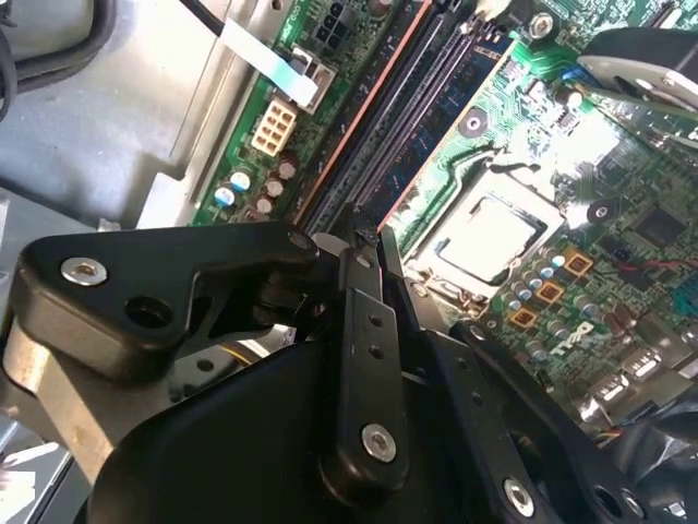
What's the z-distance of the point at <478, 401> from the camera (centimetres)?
8.4cm from the camera.
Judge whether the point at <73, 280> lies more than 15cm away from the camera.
no
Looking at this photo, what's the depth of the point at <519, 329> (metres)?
That's 0.228m.
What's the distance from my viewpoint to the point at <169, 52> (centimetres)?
The depth is 17.2cm.
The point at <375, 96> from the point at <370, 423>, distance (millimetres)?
About 127mm.
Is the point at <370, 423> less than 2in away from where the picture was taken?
no
